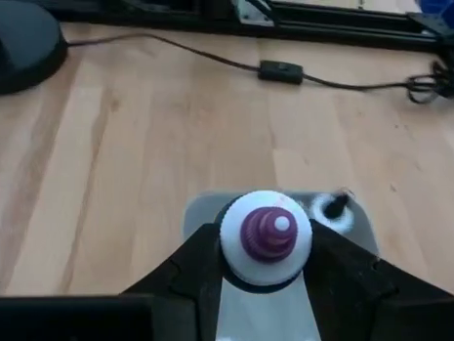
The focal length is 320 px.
[request] How wide is the purple nozzle cap, for grasping purposes? Give it in centimeters. Tell me briefly.
[reply] I'd estimate 1.5 cm.
[request] Quick one: depth of the purple nozzle cap? Give it in centimeters. Tell me briefly.
[reply] That's 8.1 cm.
